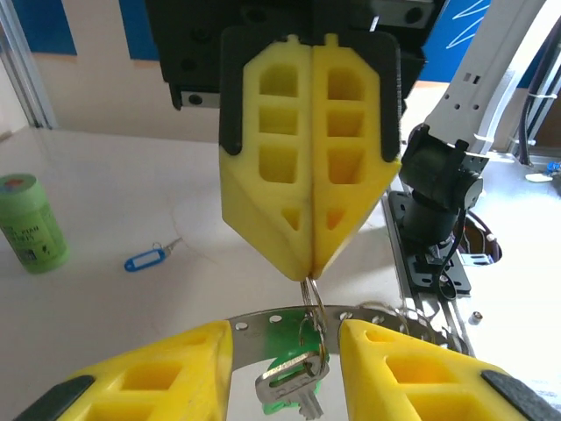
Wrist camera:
Using the camera's axis convention (x forward, y right, z up), give the vector in metres that goes from the gripper's fingertips to the upright green cylinder.

(0.266, -0.265, 0.020)

